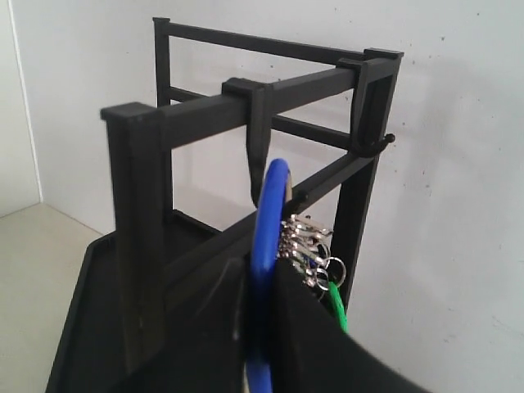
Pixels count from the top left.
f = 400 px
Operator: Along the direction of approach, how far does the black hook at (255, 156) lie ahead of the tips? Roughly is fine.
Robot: 4cm
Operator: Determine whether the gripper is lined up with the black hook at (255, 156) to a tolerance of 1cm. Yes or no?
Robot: No
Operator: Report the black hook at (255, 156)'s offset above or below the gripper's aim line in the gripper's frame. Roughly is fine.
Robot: Up: 3cm
